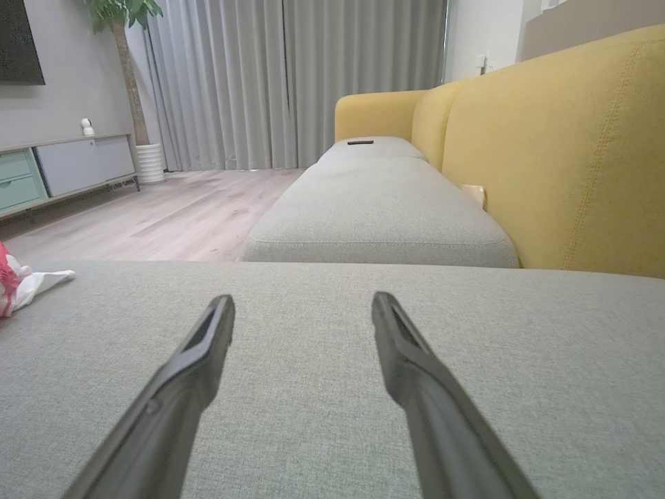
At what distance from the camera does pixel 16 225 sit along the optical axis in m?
2.068

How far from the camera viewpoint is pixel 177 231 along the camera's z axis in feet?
6.065

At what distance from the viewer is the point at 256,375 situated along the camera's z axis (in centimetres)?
25.4

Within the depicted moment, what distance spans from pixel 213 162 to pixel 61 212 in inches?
73.66

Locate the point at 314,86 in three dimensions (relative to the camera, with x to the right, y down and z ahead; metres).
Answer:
(-0.195, -1.653, 3.609)

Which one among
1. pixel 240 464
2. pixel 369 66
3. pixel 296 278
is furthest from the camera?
pixel 369 66

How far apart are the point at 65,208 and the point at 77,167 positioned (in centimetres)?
42.8

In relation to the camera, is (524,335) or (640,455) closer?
(640,455)

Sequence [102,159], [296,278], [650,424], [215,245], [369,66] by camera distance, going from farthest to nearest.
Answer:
[369,66]
[102,159]
[215,245]
[296,278]
[650,424]

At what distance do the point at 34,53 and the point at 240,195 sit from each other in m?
1.714

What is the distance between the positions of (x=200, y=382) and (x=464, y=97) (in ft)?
4.849

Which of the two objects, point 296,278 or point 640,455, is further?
point 296,278

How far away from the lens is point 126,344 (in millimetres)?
292

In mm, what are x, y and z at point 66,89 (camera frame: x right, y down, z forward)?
(-2142, -1303, 2610)

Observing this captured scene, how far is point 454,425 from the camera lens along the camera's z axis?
6.4 cm

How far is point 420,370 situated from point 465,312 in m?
0.286

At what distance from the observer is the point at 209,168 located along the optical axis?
13.132 ft

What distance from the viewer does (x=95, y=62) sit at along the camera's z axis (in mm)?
2909

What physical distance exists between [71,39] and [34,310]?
339.9 cm

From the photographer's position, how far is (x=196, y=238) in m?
1.727

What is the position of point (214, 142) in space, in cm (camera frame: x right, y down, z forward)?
(-134.8, -122.1, 388.1)

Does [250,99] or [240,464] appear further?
[250,99]

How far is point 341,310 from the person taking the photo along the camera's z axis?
0.340m
